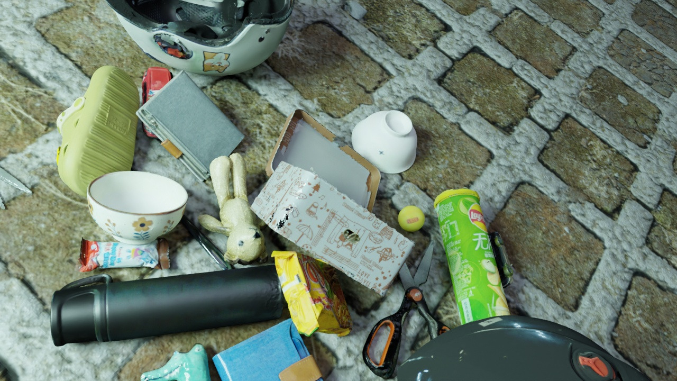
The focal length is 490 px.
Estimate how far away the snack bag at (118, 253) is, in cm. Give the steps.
Edge pixels: (79, 255), (169, 254)
Actual size parallel to the image plane ≈ 10.9 cm
Apparent size = √((169 - 79)² + (255 - 254)²) = 90 px
Depth = focal length × actual size / apparent size = 490 × 10.9 / 90 = 59.3 cm
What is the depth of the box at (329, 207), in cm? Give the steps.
Edge pixels: (270, 157), (411, 250)
Actual size parallel to the image plane ≈ 22.8 cm
Apparent size = √((411 - 270)² + (250 - 157)²) = 169 px
Depth = focal length × actual size / apparent size = 490 × 22.8 / 169 = 66.1 cm
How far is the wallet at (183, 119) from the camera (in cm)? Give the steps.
Edge pixels: (163, 86), (227, 156)
Actual size parallel to the image plane ≈ 13.5 cm
Apparent size = √((227 - 163)² + (156 - 86)²) = 95 px
Depth = focal length × actual size / apparent size = 490 × 13.5 / 95 = 69.6 cm
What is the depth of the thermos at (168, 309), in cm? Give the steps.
Edge pixels: (50, 312), (282, 293)
Actual size parallel to the image plane ≈ 27.2 cm
Apparent size = √((282 - 50)² + (312 - 293)²) = 233 px
Depth = focal length × actual size / apparent size = 490 × 27.2 / 233 = 57.2 cm
